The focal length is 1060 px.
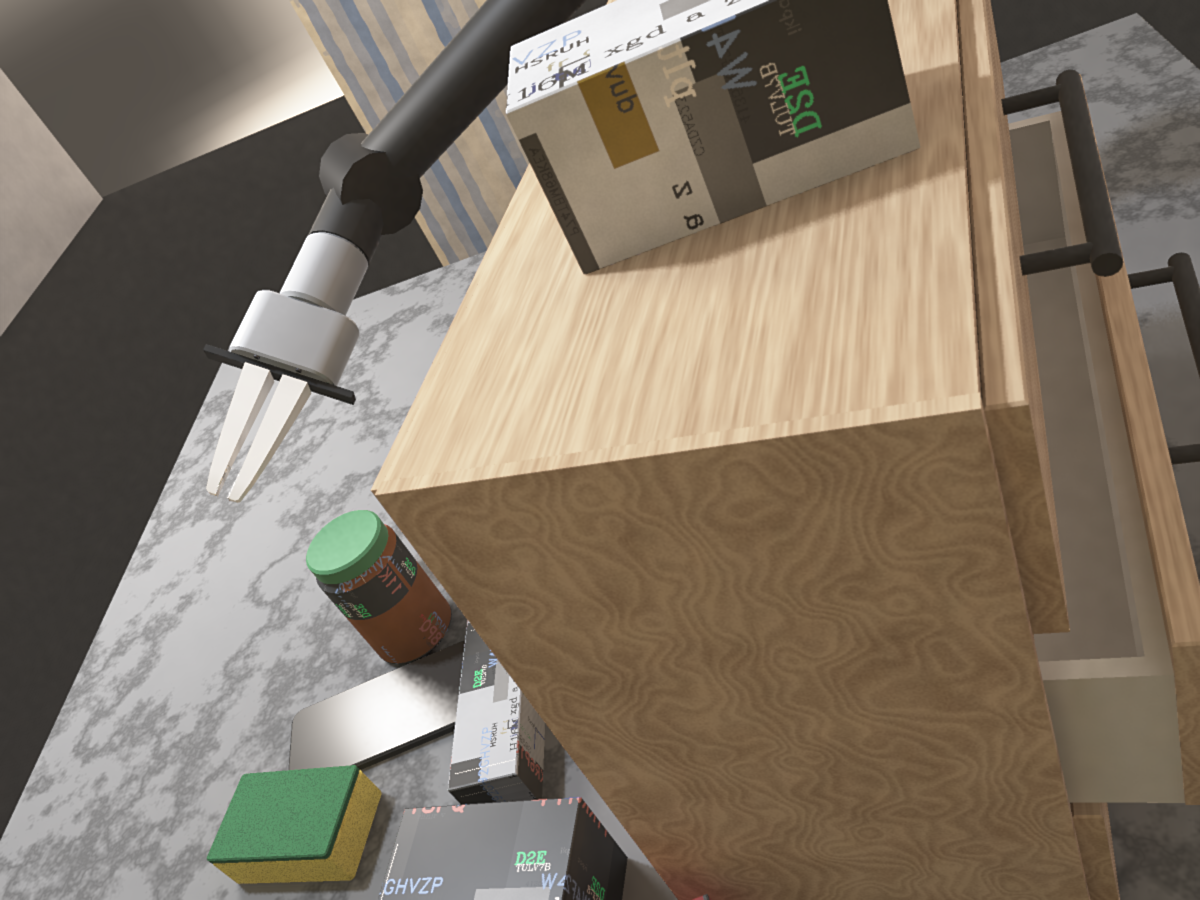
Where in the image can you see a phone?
[380,715]

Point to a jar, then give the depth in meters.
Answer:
(379, 586), 0.769 meters

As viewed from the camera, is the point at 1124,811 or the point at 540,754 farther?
the point at 540,754

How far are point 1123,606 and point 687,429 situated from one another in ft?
0.91

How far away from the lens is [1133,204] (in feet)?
2.90

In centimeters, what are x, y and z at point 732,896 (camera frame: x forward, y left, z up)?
(53.9, -6.8, -22.8)

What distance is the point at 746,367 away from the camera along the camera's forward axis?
0.34 metres

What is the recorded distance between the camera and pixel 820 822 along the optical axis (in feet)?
1.52

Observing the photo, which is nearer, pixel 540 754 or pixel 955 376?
pixel 955 376

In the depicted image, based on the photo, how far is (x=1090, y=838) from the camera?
446 mm

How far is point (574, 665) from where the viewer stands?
1.364 ft

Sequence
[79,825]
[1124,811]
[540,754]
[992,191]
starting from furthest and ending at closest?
[79,825]
[540,754]
[1124,811]
[992,191]

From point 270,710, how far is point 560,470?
1.984ft

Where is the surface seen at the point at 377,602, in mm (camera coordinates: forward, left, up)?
(774, 163, -112)

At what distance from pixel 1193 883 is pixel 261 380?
67.8 cm

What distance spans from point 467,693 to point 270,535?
392mm

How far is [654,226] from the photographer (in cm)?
40.6

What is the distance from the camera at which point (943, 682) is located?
1.226 feet

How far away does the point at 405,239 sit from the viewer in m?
3.59
